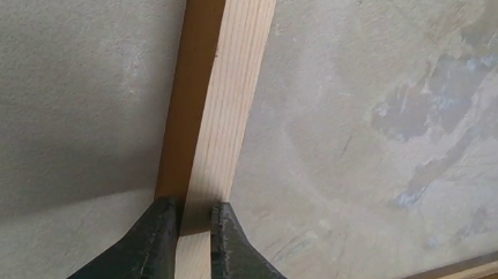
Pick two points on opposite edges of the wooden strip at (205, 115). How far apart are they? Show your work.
True size ≈ 2.2 cm
Opposite edges: (170, 107), (244, 124)
Apparent size = sqrt((244 - 170)^2 + (124 - 107)^2) = 76 px
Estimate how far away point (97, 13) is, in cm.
12.5
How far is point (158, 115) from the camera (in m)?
0.147
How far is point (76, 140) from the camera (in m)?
0.139
